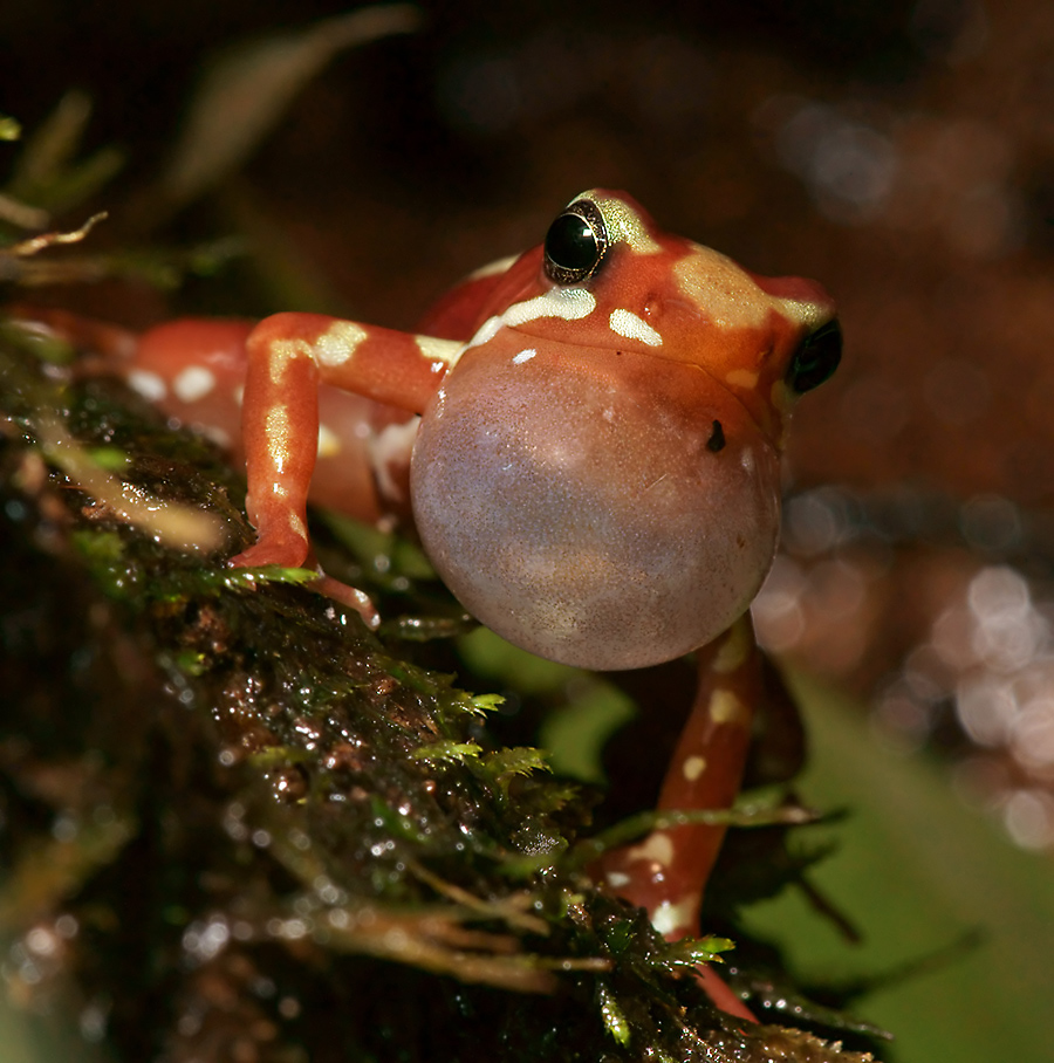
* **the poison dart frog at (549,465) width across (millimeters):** 10
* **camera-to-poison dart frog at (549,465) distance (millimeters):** 35
